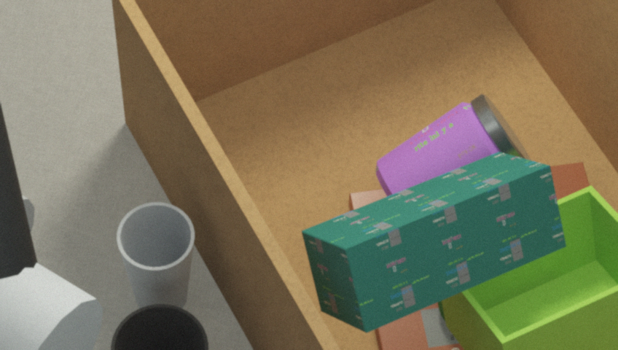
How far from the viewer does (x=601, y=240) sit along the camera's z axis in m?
1.58

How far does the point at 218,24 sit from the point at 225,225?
22.9cm

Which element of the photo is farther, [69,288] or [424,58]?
[424,58]

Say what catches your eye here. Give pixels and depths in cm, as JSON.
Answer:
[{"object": "cup", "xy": [157, 246], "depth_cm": 162.5}]

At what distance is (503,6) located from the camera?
1815 mm

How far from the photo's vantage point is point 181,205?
5.448 ft

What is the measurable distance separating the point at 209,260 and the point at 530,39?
0.40 metres

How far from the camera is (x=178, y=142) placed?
1.56m

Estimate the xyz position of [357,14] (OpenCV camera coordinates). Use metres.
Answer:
(0.047, -0.155, 1.776)

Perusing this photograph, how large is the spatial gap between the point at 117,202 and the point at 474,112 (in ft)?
1.14

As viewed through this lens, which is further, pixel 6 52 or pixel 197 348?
pixel 6 52

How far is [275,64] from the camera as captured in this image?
5.822 feet

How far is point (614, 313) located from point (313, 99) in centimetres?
41.8

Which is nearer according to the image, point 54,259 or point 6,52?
point 54,259

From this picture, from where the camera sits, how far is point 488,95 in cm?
177.1

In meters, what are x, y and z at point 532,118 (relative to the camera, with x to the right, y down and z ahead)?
(0.215, -0.054, 1.759)

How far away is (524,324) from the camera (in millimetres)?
1567

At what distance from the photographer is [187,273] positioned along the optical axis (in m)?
1.59
